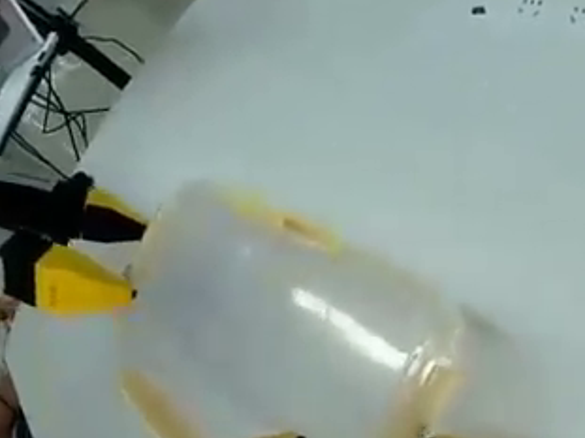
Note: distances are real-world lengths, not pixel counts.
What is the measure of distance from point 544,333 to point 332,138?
0.616ft

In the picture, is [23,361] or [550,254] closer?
[550,254]

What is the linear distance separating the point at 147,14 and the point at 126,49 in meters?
0.581

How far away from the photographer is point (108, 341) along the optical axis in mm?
329

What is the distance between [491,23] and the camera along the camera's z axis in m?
0.245

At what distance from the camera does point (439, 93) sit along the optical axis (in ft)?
0.797

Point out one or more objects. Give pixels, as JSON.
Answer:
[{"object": "yellow latch", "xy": [401, 423]}]

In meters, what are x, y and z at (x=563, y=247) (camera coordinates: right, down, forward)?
(0.133, 0.012, 0.163)

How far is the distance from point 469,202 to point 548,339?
0.086m

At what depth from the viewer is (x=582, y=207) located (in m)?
0.164

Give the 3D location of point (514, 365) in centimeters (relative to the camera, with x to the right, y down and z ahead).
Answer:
(10.2, 6.9, 15.5)

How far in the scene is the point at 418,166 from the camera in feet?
0.749

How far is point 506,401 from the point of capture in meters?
0.150

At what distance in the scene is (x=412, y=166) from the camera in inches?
9.07

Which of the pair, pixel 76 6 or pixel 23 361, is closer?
pixel 23 361

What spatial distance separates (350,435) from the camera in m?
0.176

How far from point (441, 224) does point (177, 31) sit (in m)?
0.533

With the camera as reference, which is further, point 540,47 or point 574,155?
point 540,47
